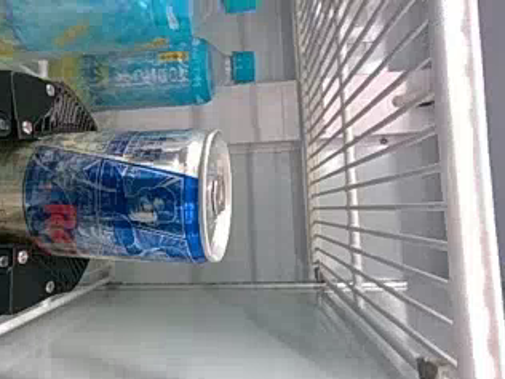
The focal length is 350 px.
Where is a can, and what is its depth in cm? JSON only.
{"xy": [95, 195], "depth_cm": 13.1}
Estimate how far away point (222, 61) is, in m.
0.340
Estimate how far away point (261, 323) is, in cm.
30.3
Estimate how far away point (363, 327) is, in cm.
28.7
